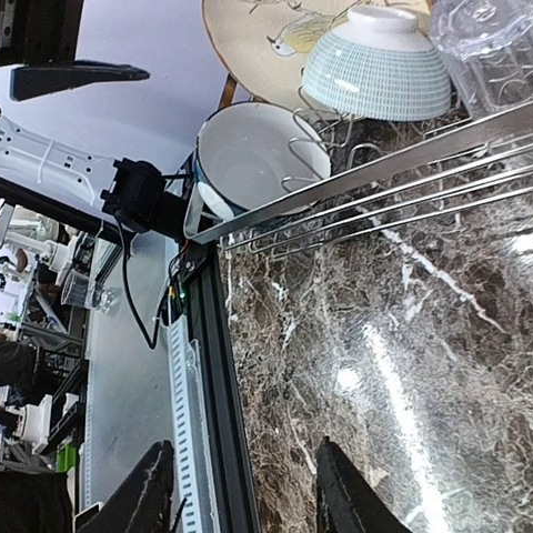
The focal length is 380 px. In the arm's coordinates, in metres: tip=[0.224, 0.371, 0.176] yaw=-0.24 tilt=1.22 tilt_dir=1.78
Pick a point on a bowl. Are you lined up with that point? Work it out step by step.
Bowl: at (376, 72)
Spot straight below the gripper: (460, 450)
Error right in the image ≈ 0.052 m, ignoring height (the point only appears left of the landing spot because of the viewpoint)
Error up in the image ≈ 0.200 m
Image right, in the arm's axes = (cos(yaw), sin(yaw)) = (cos(-0.24), sin(-0.24)) = (0.971, -0.238)
Image up, in the arm's axes = (-sin(yaw), cos(yaw)) = (0.238, 0.971)
Move = error right · image right + error up · image up = 0.052 · (0.971, -0.238) + 0.200 · (0.238, 0.971) = (0.098, 0.182) m
Target = tip + move = (0.224, 0.371) + (0.098, 0.182) = (0.322, 0.553) m
Distance to move = √(0.098² + 0.182²) = 0.207 m
Lined up (within 0.02 m)? 0.207 ≥ 0.02, so no
